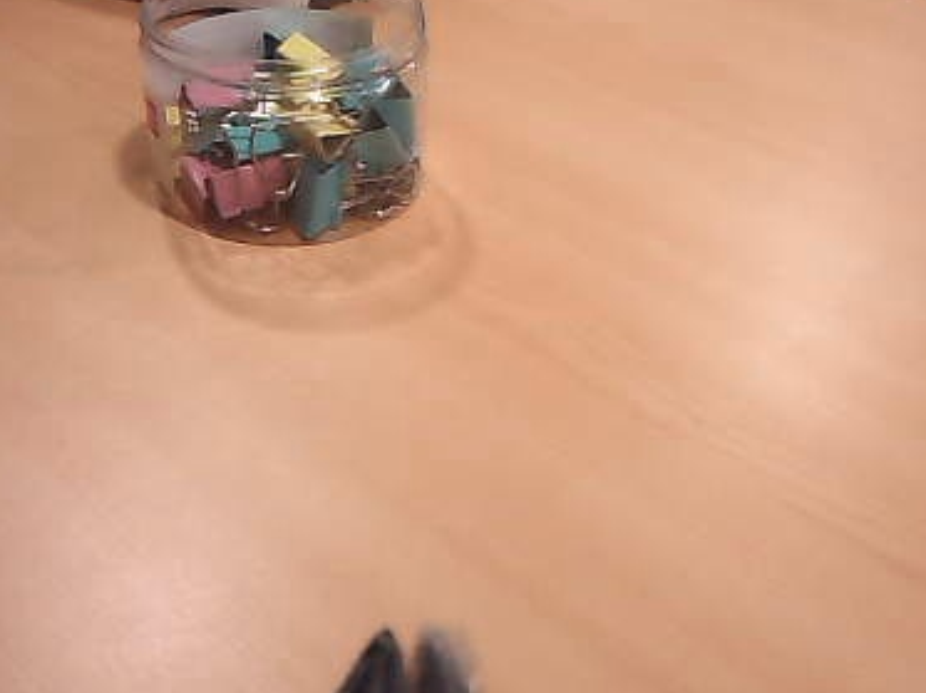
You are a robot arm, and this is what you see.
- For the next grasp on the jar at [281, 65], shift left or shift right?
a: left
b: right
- a
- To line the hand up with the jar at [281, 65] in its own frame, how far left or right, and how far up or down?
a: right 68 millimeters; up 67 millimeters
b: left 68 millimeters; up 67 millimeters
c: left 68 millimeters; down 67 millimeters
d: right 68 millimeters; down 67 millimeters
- c
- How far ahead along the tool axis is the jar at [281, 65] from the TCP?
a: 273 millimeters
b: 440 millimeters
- a
